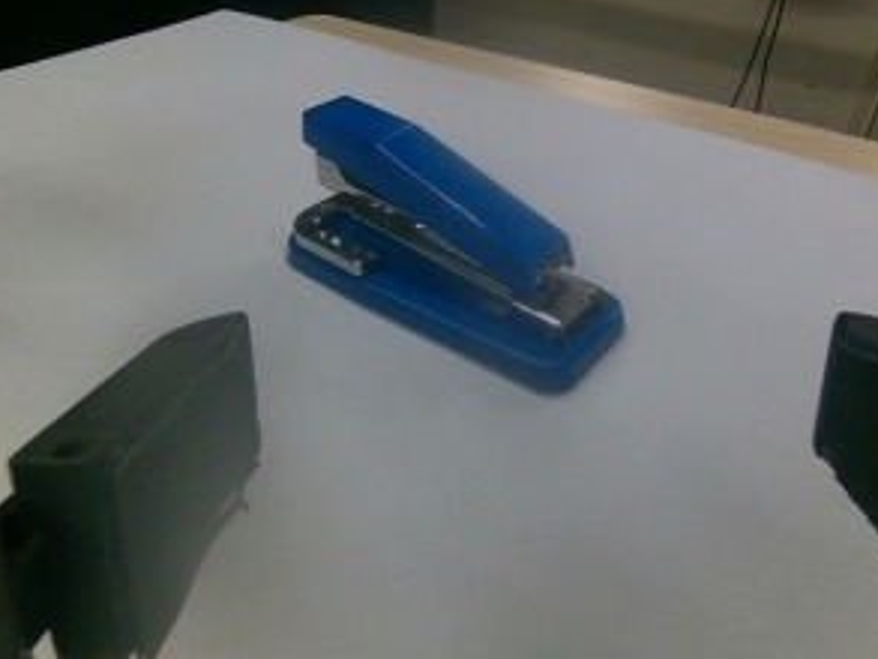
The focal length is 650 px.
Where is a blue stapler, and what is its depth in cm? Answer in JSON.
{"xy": [421, 241], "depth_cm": 23.5}
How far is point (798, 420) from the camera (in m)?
0.199
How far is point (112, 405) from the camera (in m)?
0.068
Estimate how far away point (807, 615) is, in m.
0.152
